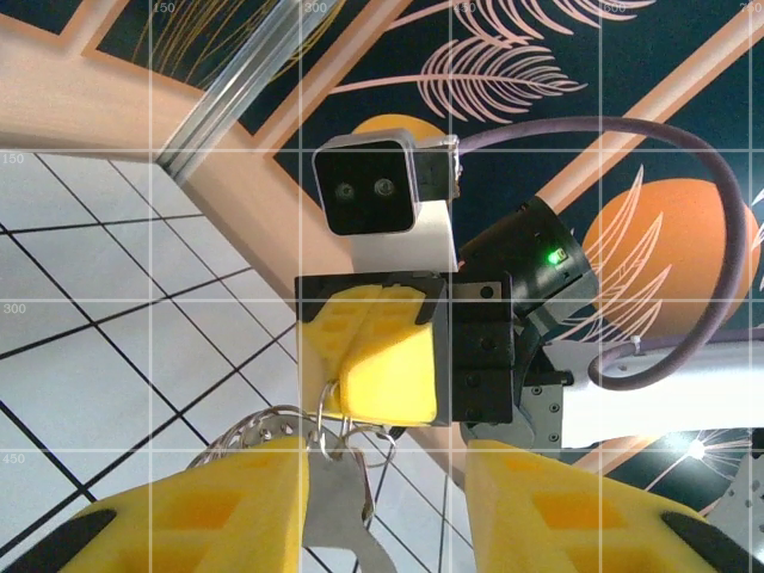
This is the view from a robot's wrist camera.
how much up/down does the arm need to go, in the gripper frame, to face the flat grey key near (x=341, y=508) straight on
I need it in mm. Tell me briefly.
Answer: 48 millimetres down.
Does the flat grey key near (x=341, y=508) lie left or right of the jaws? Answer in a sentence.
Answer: I'd say left.
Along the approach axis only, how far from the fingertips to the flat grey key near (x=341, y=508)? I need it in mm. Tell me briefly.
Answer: 28 millimetres ahead.
